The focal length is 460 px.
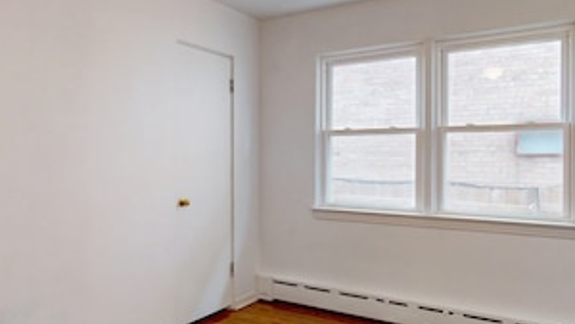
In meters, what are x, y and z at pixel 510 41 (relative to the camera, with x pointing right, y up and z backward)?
(1.51, 0.82, -3.16)

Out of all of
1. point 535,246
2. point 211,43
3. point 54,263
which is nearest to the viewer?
point 54,263

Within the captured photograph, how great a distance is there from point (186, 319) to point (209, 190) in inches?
38.5

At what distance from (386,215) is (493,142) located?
0.94 m

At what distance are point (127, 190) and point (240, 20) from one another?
1.81 m

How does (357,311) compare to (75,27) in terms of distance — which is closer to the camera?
(75,27)

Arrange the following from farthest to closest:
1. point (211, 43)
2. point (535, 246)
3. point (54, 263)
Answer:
point (211, 43) → point (535, 246) → point (54, 263)

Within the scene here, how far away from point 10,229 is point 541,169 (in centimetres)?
319

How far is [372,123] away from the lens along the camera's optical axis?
3.78 m

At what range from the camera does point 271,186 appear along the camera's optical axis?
417cm

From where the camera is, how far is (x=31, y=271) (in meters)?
2.45

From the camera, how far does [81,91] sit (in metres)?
2.69

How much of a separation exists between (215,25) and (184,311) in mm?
2208

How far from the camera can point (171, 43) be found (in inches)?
130

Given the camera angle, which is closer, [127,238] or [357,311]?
[127,238]

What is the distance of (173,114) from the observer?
3.33 m

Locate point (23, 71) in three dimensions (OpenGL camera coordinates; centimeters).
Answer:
(-137, 47, -240)

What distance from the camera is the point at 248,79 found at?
405cm

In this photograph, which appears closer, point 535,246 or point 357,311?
point 535,246

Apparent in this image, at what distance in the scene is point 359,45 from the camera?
3.69m

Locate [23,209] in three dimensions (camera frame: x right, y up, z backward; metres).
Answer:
(-1.38, -0.25, -2.41)

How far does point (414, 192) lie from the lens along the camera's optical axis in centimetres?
357

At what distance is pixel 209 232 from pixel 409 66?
2.03 metres
